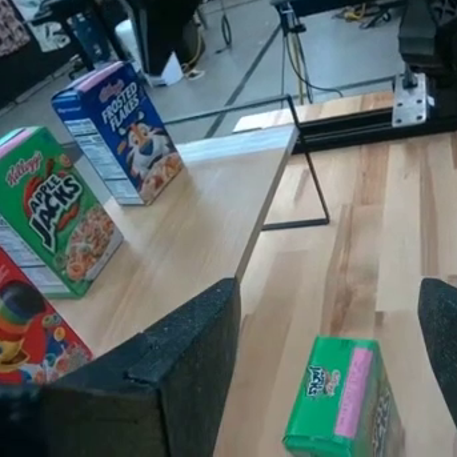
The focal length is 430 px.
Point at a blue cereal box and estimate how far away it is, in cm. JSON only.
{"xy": [103, 105], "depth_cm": 38.7}
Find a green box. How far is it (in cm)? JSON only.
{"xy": [345, 419], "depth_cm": 23.1}
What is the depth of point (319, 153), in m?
0.693
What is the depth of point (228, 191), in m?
0.404
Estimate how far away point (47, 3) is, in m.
3.642
